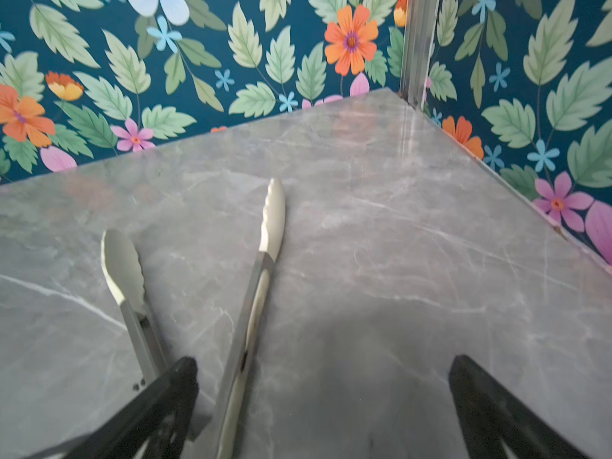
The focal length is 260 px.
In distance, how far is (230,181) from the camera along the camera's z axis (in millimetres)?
325

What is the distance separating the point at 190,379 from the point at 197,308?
13.3 centimetres

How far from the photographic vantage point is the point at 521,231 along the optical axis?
206mm

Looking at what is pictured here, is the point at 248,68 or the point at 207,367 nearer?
the point at 207,367

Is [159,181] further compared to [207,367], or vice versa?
[159,181]

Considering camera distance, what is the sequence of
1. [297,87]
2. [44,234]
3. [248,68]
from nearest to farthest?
[44,234], [248,68], [297,87]

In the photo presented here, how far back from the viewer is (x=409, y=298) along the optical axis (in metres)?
0.188

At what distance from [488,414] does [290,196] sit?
9.46 inches

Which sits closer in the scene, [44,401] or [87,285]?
[44,401]

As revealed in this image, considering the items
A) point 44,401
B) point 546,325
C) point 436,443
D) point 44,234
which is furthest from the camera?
point 44,234

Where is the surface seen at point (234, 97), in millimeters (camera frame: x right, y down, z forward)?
(-113, -200, 416)

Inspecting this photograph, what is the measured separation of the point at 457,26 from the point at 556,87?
6.51 inches

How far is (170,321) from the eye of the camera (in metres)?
0.213

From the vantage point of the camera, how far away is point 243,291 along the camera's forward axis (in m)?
0.218

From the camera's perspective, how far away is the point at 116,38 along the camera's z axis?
1.143 ft

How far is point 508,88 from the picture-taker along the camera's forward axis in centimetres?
28.0

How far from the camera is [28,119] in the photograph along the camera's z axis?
15.41 inches

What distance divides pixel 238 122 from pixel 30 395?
0.381 metres

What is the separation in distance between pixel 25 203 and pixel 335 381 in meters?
0.460

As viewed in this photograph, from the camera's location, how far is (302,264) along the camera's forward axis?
0.737 ft

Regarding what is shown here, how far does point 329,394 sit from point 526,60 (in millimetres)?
350

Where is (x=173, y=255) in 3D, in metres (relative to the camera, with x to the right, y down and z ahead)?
(-0.127, 0.023, 0.258)

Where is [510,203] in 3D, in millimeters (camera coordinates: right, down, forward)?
(189, -23, 225)
